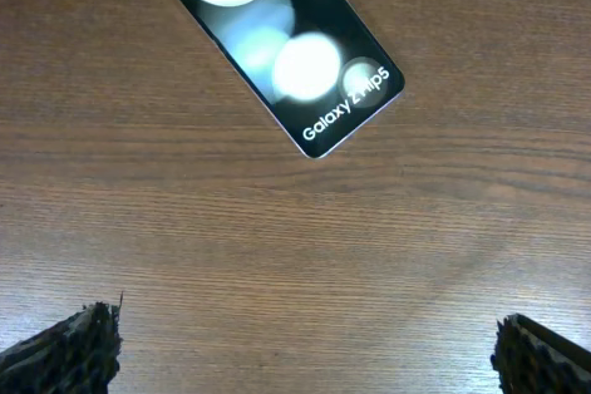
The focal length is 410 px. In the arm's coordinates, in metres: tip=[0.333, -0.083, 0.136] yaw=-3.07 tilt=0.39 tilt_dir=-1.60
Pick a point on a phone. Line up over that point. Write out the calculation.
Phone: pixel (280, 20)
Spot straight below the gripper: (303, 230)
Offset right in the image ≈ -0.014 m
Offset up in the image ≈ 0.117 m
Image right, in the arm's axes = (cos(yaw), sin(yaw)) = (cos(-3.07), sin(-3.07)) = (-0.997, -0.072)
Image up, in the arm's axes = (-sin(yaw), cos(yaw)) = (0.072, -0.997)
Move = offset right × image right + offset up × image up = -0.014 × (-0.997, -0.072) + 0.117 × (0.072, -0.997) = (0.022, -0.116) m
Target = tip + move = (0.333, -0.083) + (0.022, -0.116) = (0.355, -0.199) m
Length of the move = √(0.022² + (-0.116)²) = 0.118 m
Lined up already (within 0.02 m)? 0.118 ≥ 0.02, so no
